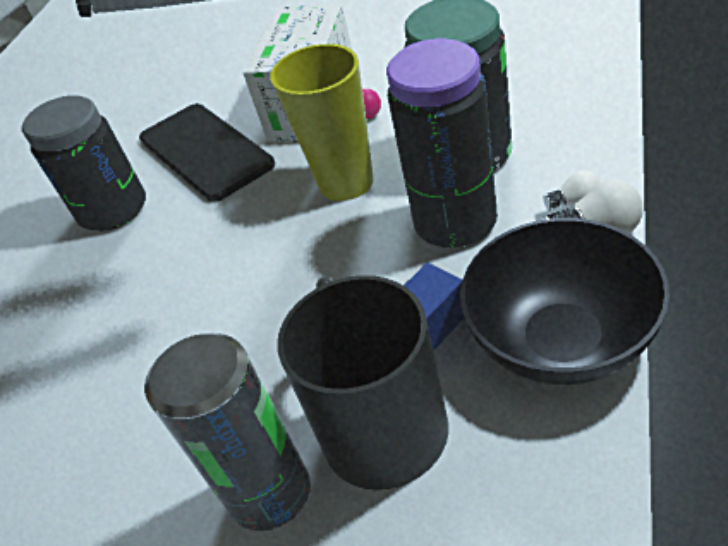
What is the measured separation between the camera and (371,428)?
42.5 cm

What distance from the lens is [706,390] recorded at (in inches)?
55.78

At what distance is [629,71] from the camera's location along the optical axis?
0.728m

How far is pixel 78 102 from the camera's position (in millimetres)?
664

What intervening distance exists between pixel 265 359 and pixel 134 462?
11.1 centimetres

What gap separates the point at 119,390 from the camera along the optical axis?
1.890 ft

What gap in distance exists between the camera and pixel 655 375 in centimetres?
146.5

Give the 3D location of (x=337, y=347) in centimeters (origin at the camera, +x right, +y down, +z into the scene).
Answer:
(-1.6, 4.8, 49.3)

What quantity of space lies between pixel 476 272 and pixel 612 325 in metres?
0.101

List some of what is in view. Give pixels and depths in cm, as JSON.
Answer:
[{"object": "can", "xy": [229, 430], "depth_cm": 39.5}, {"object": "mug", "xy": [359, 351], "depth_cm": 50.4}, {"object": "bowl", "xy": [564, 299], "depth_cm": 54.5}, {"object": "bulb", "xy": [572, 189], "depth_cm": 59.3}]

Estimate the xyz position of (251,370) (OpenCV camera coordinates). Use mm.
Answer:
(-57, 50, 401)

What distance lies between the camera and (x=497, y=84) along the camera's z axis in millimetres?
605

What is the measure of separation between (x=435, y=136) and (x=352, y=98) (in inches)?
4.19

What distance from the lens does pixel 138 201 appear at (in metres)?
0.706
